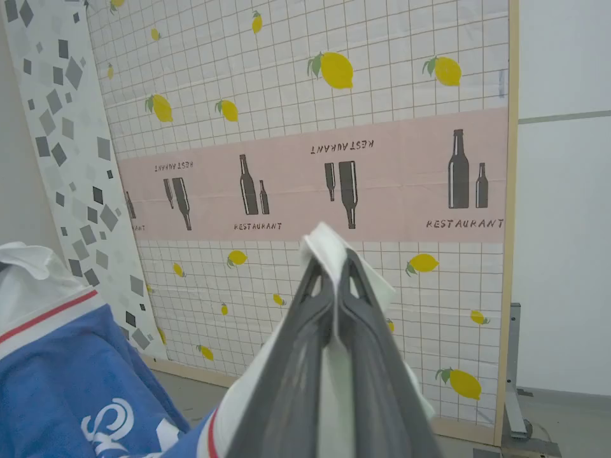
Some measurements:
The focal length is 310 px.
- Tell me how far into the scene the lemon-patterned partition @ 312,95 sits, measured from the camera.
- 763 mm
- how far between the lemon-patterned partition @ 312,95 and the spot at pixel 341,146
- 142 mm
- Estimate the camera's range to the spot at pixel 401,215.
- 743 mm
- Which is farther away in this picture, the spot at pixel 156,273 or the spot at pixel 341,146?
- The spot at pixel 156,273
- is the spot at pixel 167,146 more distant from the lens than the spot at pixel 433,86
(Y/N)
- Y
- Measured from the camera, is the spot at pixel 595,51 farther than the spot at pixel 90,233? (Y/N)
- N
- Find the real distance, not the image one, between the spot at pixel 401,215 and the spot at pixel 90,233.
- 1224 mm
- Estimate, in the real 3D scene, the distance from the spot at pixel 595,51 to the spot at pixel 156,273.
- 1428 mm
